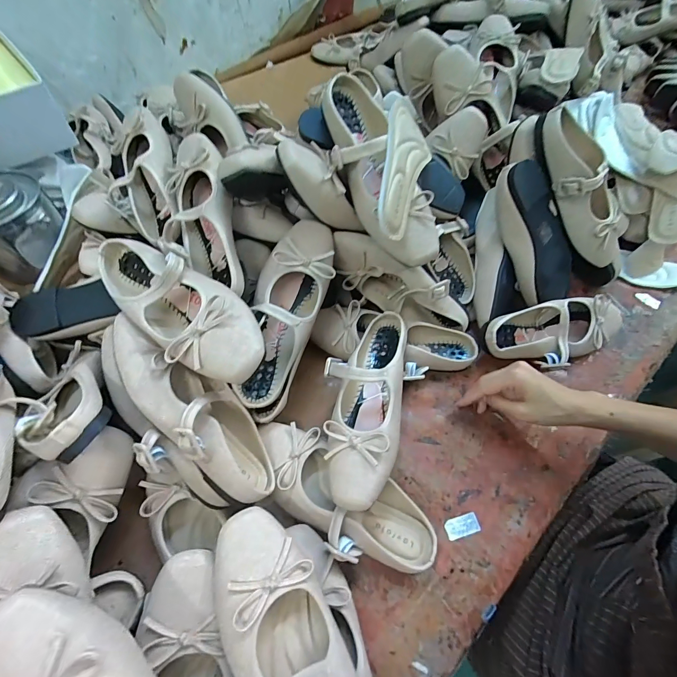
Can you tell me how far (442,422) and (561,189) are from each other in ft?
1.148

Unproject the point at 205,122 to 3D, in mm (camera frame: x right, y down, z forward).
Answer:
(-195, -315, 502)

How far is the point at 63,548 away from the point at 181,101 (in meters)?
0.575

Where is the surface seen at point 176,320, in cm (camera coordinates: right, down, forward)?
(-18.0, -2.0, 38.3)

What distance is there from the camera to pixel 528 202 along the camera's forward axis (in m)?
0.482

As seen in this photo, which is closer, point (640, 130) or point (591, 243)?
point (591, 243)

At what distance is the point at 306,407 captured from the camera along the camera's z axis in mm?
471

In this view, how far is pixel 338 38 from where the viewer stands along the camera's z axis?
1.012 metres

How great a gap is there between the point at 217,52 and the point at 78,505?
1118 mm

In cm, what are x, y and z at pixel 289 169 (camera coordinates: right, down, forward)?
(-5.2, -17.9, 36.5)

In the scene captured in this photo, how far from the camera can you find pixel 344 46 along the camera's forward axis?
1.001 m

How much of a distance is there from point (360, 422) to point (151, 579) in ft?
0.941

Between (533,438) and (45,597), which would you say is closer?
(45,597)

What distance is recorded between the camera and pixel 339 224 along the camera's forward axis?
1.436 ft

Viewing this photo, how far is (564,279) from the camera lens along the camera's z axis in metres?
0.515

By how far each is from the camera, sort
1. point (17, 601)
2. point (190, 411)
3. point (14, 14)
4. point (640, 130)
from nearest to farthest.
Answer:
1. point (17, 601)
2. point (190, 411)
3. point (640, 130)
4. point (14, 14)

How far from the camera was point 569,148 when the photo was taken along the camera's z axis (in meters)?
0.463

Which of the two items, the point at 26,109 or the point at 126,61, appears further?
the point at 126,61

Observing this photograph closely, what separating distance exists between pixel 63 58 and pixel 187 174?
2.144 ft

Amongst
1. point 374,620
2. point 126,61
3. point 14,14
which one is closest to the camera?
point 374,620

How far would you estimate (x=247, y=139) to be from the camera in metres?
0.493

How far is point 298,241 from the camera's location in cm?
42.6

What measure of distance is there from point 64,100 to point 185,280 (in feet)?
2.563
